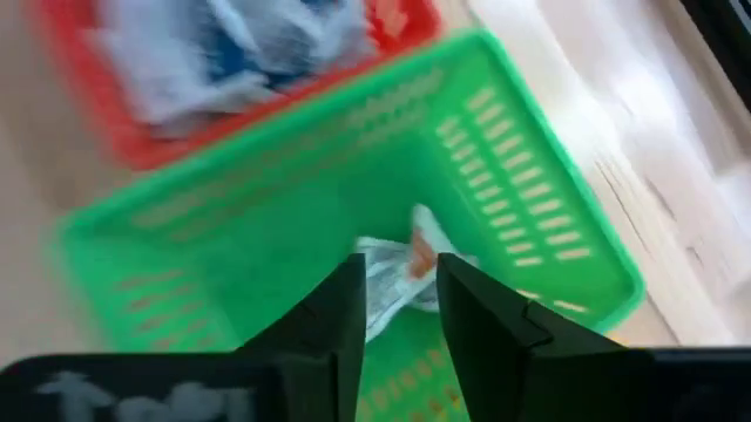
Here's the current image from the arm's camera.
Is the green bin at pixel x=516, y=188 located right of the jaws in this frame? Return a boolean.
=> True
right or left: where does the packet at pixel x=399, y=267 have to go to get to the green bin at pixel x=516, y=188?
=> Right
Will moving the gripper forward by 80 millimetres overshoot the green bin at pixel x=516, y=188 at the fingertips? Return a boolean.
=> True
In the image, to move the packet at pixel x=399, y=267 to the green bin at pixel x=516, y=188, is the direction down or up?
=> Up
